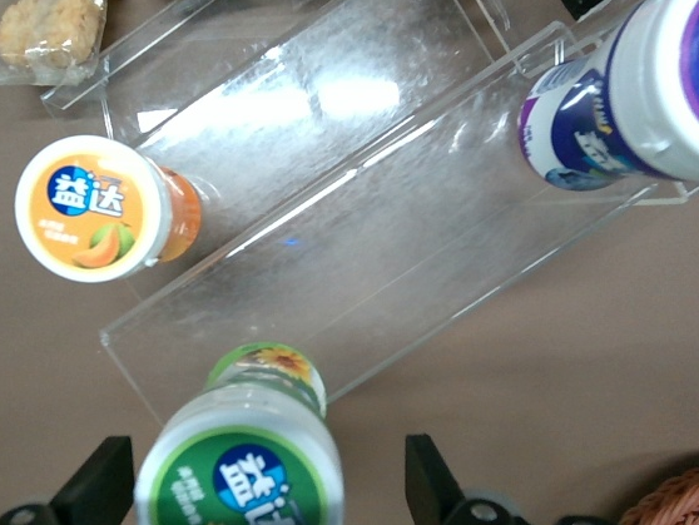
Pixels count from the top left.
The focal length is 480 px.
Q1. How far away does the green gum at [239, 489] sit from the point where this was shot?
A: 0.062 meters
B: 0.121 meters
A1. B

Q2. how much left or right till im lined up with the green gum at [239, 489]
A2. 0.006 meters to the left

